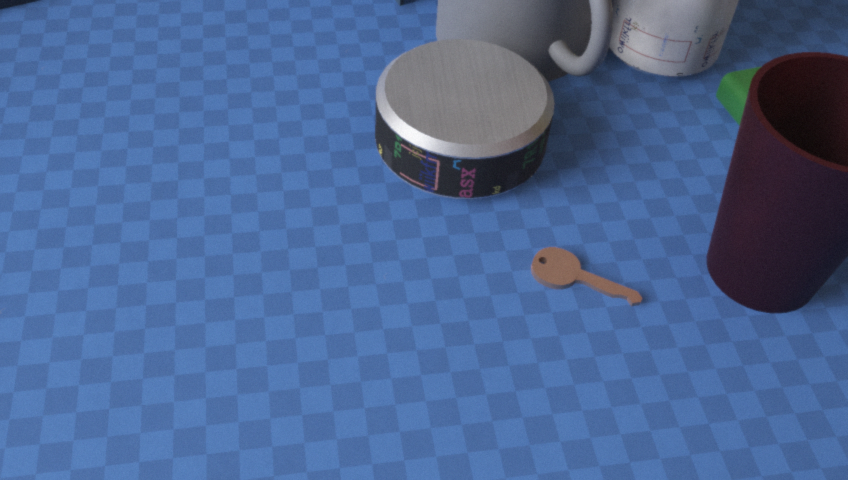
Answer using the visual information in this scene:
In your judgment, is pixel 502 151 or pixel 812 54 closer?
pixel 812 54

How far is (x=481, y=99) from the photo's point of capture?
0.432 metres

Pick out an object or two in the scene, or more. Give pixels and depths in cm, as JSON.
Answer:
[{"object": "key", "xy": [570, 273], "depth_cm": 40.7}, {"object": "cup", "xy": [785, 186], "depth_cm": 34.3}]

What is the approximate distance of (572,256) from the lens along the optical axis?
0.413 metres

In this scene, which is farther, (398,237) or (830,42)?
(830,42)

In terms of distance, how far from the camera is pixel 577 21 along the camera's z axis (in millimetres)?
478

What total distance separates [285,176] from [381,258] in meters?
0.068

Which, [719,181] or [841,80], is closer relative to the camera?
[841,80]

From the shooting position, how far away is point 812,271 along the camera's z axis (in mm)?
375

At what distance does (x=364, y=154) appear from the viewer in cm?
45.4

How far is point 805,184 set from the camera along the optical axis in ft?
1.104

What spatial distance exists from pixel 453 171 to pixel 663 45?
0.486 ft

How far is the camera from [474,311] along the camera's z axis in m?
0.394

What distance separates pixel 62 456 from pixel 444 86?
23.0cm

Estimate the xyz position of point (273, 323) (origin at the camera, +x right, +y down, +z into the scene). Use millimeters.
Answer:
(-63, 35, 385)

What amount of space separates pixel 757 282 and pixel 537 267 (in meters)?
0.092

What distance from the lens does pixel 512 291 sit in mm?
403

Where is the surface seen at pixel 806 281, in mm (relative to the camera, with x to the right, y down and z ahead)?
(158, 17, 381)
